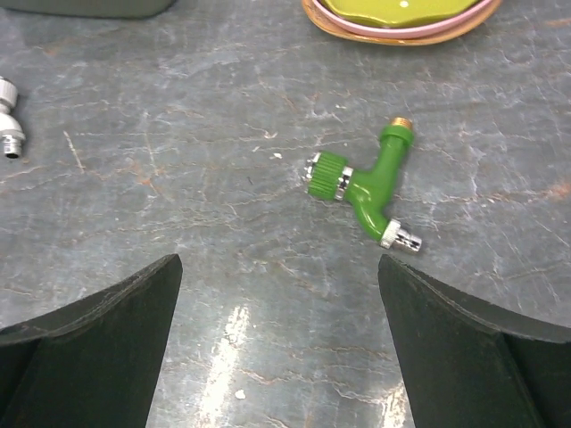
(1) Tell me the gap between the fingertips and the green faucet at (332, 180).
A. 135 mm B. 258 mm C. 494 mm D. 70 mm
Solution: A.
